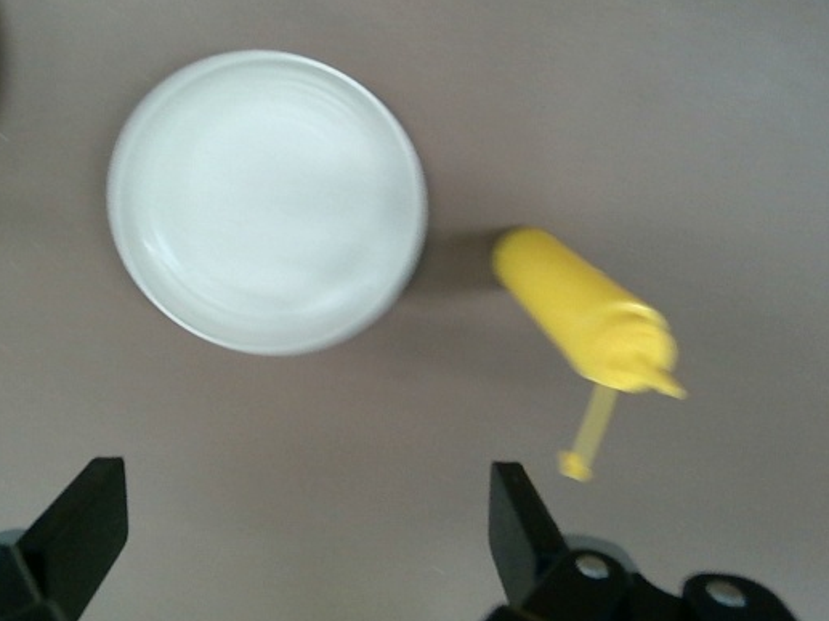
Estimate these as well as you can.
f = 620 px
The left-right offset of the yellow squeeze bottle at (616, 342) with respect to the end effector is 14.3 centimeters right.
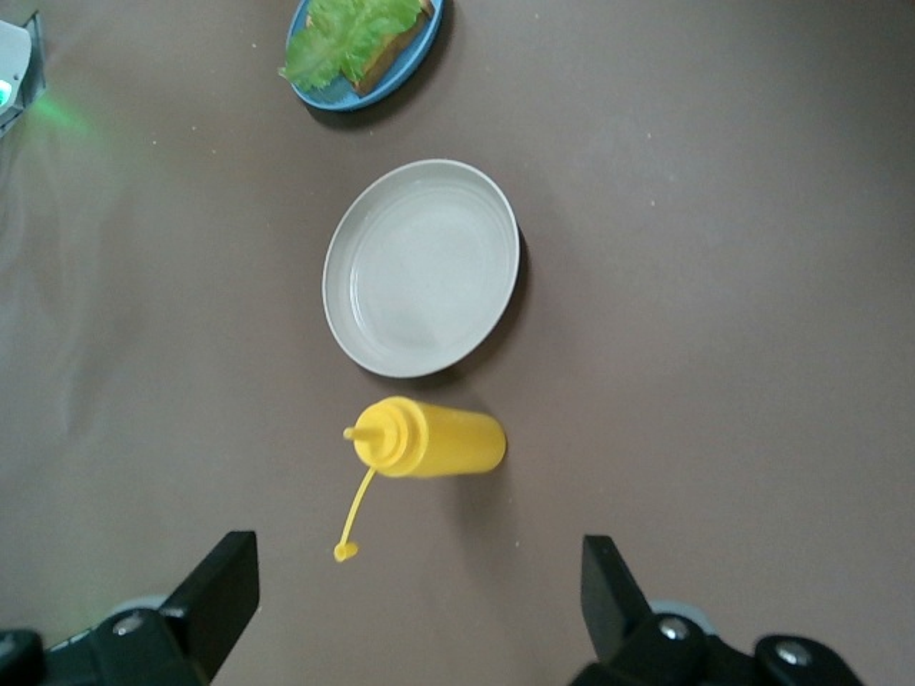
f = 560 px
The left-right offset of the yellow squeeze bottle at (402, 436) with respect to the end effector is 2.1 centimeters left.
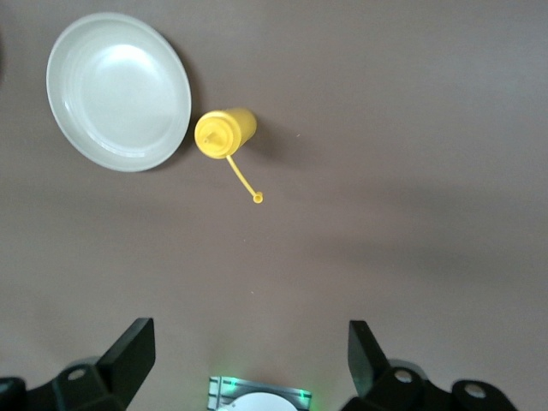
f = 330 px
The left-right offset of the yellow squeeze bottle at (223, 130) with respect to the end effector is 3.8 centimeters left.
